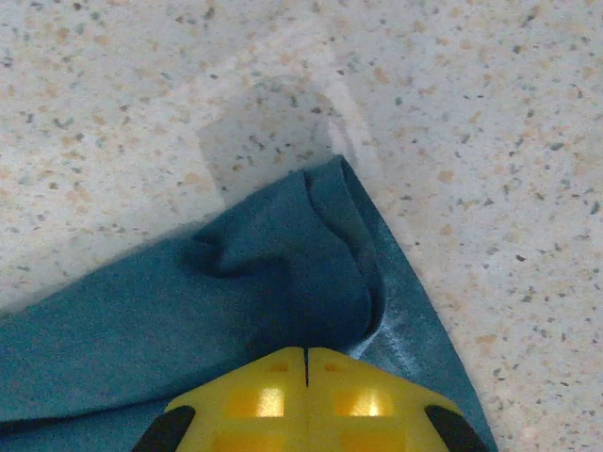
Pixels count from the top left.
how far between point (554, 322) and point (425, 49)
(in inches) Number only.
4.0

how far between the shirt at (283, 273) and point (317, 393)
(in inches) Number only.
2.0

how far between point (146, 168) and point (439, 110)
(in inches) Number only.
3.4

how far between point (13, 322) and point (554, 365)
(in inches) Number only.
7.1

